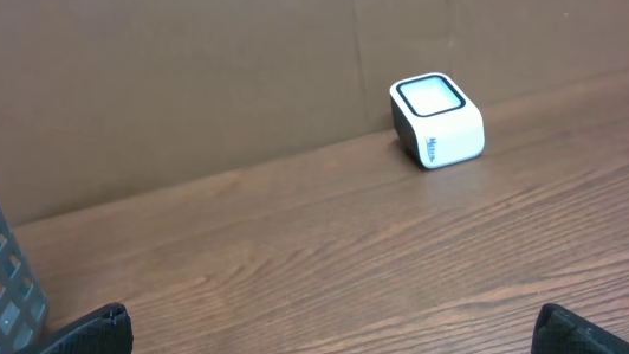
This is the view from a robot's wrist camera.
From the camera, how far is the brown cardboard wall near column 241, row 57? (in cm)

57.5 cm.

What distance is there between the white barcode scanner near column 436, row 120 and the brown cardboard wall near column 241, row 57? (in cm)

29.7 cm.

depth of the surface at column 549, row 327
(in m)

0.078 m.

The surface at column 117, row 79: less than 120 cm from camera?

Yes.

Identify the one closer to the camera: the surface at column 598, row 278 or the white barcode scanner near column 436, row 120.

The surface at column 598, row 278.

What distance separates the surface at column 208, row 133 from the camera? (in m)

0.616 m.

